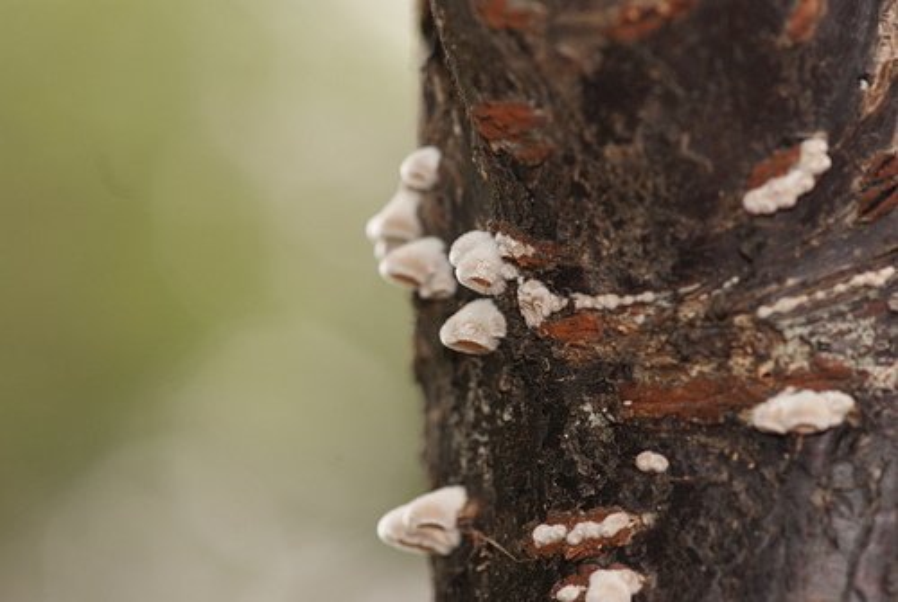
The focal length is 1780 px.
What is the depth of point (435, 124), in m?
0.209
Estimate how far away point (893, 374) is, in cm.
16.6
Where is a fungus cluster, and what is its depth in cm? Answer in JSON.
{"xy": [408, 230], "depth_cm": 21.1}
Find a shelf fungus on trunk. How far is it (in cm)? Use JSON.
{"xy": [426, 522], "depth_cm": 19.8}
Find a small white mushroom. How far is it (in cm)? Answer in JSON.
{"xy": [801, 412], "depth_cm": 16.4}
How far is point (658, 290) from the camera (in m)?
0.168
